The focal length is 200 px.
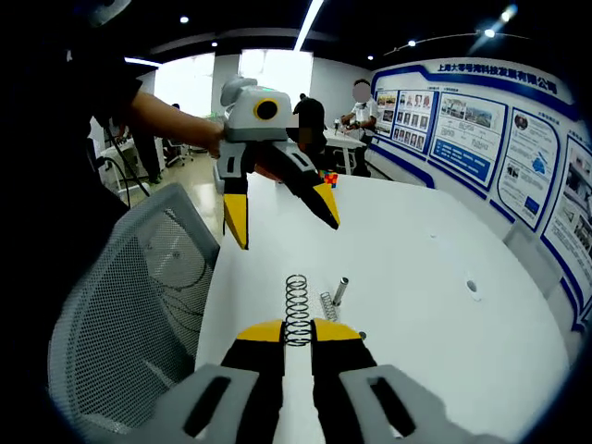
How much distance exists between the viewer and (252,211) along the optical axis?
519 millimetres

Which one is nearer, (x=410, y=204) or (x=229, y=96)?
(x=229, y=96)

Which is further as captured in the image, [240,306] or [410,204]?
[410,204]

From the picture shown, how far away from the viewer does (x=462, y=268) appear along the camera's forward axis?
39.3cm

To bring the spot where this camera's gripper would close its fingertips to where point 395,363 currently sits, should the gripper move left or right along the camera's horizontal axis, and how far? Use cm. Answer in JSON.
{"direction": "right", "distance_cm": 13.6}

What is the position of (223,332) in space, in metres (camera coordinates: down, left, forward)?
(0.148, 0.109, 0.236)

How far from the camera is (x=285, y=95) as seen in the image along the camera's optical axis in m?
0.174

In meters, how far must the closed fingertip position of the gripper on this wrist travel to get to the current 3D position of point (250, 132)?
0.191

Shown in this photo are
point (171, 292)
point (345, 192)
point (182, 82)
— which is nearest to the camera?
point (171, 292)

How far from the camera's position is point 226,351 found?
213mm

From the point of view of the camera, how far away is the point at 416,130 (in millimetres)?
2469

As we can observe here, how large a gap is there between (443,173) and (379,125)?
2143 mm

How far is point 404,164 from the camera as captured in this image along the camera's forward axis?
9.628ft

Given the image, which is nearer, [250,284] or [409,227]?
[250,284]

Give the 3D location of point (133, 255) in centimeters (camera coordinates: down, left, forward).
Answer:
(3.9, 24.2, 20.7)

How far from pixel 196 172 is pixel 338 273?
3343 mm

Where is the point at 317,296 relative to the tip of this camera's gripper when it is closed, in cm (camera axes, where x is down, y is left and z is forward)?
(5.1, -2.6, 18.8)

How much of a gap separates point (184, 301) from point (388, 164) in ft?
13.110

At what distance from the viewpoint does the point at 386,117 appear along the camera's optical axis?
3.273 meters

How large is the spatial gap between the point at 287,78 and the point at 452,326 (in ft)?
15.903

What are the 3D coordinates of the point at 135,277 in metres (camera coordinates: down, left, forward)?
(0.069, 0.236, 0.201)

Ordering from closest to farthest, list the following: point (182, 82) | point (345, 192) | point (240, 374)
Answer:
point (240, 374)
point (345, 192)
point (182, 82)

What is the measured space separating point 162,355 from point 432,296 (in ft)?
1.611

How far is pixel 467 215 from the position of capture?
0.734m

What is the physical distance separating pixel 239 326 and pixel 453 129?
9.622 ft

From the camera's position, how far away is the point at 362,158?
2511mm

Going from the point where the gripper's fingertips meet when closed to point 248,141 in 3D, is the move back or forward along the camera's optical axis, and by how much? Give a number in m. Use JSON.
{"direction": "forward", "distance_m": 0.076}
